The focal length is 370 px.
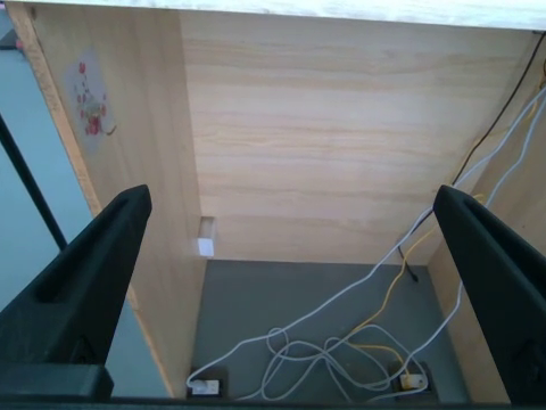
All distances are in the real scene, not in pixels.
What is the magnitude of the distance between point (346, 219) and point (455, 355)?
47.1 centimetres

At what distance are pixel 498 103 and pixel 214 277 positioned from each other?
840mm

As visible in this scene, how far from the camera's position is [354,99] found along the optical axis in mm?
818

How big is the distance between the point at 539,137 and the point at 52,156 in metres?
1.478

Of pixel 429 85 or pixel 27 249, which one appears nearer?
pixel 429 85

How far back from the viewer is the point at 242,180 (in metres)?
0.965

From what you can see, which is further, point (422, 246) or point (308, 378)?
point (422, 246)

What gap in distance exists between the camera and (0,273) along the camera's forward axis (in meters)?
1.081

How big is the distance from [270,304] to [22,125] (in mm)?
1264

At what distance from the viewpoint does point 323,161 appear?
0.929 m

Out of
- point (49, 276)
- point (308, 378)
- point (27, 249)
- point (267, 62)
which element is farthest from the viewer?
point (27, 249)

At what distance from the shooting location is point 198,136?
867mm

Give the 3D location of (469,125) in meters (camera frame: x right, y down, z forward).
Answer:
(0.437, -0.175, 0.869)

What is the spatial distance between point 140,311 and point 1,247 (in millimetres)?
863

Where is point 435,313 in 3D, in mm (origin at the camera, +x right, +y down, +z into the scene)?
(471, 318, 1121)

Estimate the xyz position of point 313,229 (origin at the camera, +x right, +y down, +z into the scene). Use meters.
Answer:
(0.116, 0.073, 1.100)

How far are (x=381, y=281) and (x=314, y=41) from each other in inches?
29.20

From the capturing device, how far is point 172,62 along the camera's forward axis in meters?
0.651

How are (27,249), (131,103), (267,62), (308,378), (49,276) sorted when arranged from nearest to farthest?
(49,276)
(131,103)
(267,62)
(308,378)
(27,249)

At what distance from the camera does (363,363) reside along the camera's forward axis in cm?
101.3

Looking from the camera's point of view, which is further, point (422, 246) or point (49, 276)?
point (422, 246)

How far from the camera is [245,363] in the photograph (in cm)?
99.0

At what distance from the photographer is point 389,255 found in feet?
3.881
